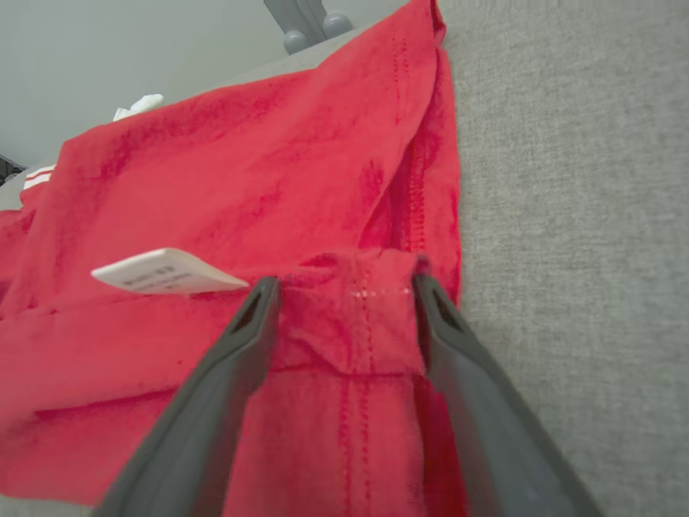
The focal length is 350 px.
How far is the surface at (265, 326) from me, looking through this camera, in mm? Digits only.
91

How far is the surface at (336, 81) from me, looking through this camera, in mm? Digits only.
168

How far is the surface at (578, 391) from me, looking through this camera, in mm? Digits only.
85

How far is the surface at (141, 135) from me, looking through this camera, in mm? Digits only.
212

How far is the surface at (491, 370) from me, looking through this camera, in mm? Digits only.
74

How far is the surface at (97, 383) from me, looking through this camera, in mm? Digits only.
136

